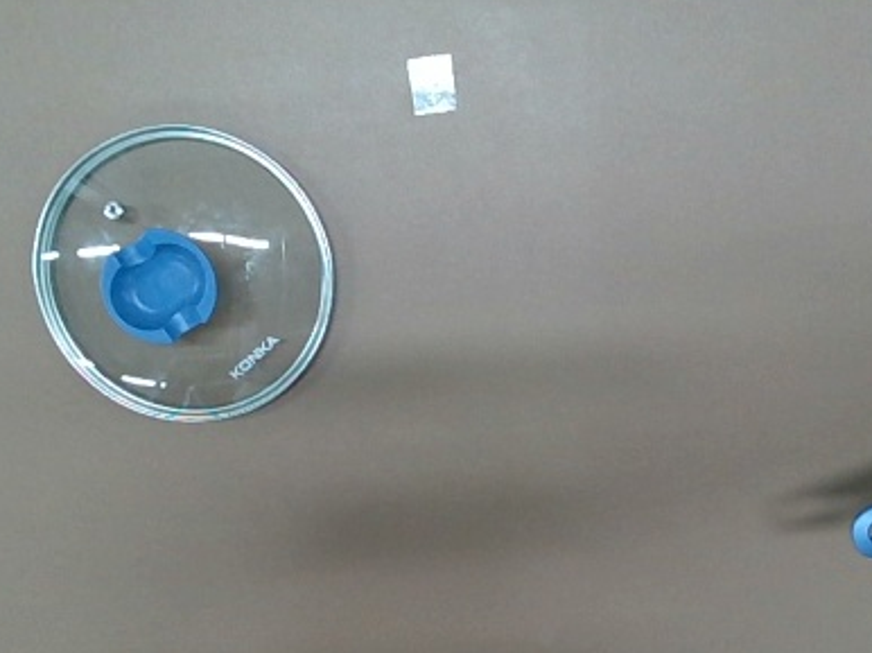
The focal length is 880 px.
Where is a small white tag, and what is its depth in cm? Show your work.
Position in the image: (432, 75)
Opposite edges: (428, 58), (435, 114)
Size in pixels = sqrt((435 - 428)^2 + (114 - 58)^2) = 56 px
Physical size: about 3.1 cm
Depth = focal length * physical size / size in pixels = 880 * 3.1 / 56 = 48.7 cm
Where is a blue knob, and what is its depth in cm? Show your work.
Position in the image: (161, 290)
Opposite edges: (114, 316), (207, 256)
Size in pixels = sqrt((207 - 114)^2 + (316 - 256)^2) = 111 px
Physical size: about 6.0 cm
Depth = focal length * physical size / size in pixels = 880 * 6.0 / 111 = 47.6 cm
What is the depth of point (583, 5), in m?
0.486
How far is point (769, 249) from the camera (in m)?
0.523
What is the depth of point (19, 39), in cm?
47.8
